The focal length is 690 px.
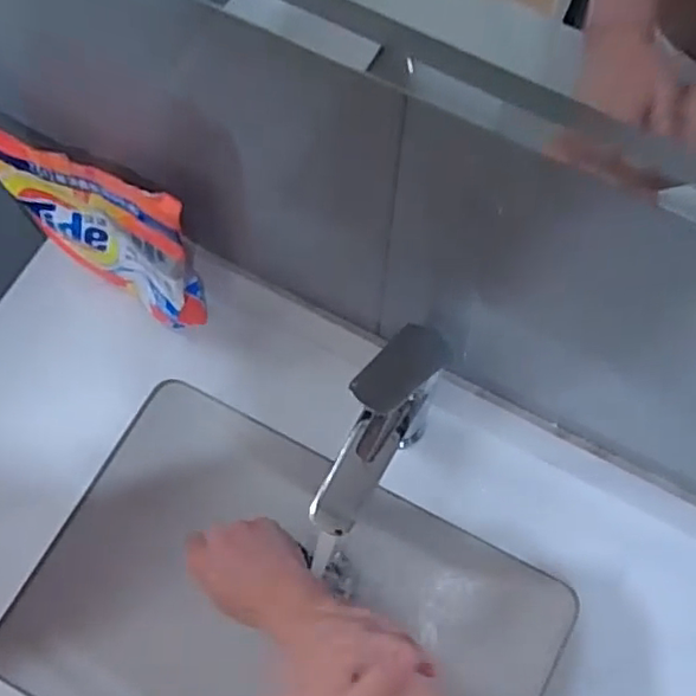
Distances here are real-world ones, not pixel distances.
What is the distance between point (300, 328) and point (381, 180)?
150 mm

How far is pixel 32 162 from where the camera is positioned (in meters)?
0.55

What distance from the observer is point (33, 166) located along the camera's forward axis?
1.826ft

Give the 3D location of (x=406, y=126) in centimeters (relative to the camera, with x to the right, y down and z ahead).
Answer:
(4.9, -17.9, 60.5)

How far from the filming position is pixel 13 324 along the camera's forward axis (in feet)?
2.18

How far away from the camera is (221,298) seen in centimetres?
66.1

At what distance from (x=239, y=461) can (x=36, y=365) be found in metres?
0.21

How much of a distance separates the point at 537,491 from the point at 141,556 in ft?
1.22

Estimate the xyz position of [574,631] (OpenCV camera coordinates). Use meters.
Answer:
(0.202, 0.252, 0.577)

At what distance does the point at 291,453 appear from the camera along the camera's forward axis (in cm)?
65.2

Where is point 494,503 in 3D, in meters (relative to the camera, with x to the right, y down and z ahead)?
(0.135, 0.145, 0.617)

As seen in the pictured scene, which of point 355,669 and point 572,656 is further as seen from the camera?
point 572,656

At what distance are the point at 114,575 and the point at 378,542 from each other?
0.28m

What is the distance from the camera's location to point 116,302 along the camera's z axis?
672 mm

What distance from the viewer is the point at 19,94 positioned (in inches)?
22.41

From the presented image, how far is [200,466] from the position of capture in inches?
25.46

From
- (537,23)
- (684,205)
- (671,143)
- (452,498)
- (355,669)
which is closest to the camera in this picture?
(684,205)

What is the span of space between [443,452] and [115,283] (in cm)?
35.0

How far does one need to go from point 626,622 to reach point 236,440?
1.295 ft

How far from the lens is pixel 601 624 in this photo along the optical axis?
1.901 ft

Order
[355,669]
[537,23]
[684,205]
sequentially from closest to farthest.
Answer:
[684,205] → [355,669] → [537,23]

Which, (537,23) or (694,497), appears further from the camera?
(537,23)
